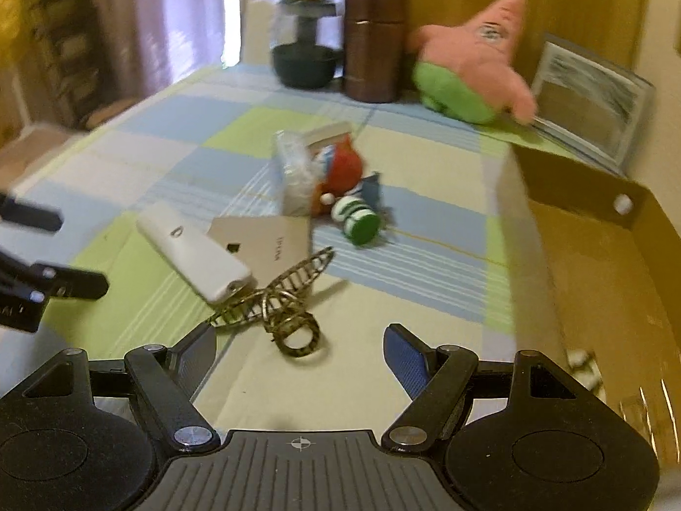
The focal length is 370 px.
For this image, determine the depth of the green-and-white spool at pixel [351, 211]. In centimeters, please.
I'd estimate 30.2 cm.

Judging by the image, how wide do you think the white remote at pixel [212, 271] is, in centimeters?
It's about 3.6 cm across.

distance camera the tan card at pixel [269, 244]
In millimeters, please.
299 mm, roughly.

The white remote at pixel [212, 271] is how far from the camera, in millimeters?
Estimated at 262 mm.

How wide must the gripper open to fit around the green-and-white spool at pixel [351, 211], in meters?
0.030 m

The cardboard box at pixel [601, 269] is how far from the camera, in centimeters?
Looks like 27.8 cm.

